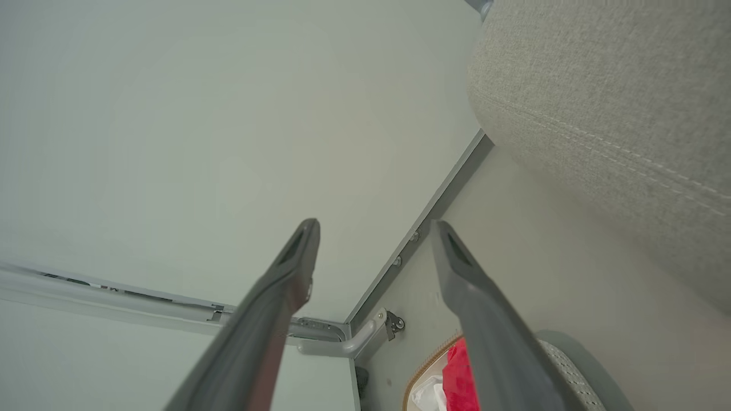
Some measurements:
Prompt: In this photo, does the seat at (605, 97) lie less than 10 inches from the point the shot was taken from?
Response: yes

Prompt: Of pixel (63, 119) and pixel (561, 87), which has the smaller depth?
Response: pixel (561, 87)

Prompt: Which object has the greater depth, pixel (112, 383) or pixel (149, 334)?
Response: pixel (149, 334)

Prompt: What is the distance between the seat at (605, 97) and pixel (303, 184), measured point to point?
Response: 22.8 inches

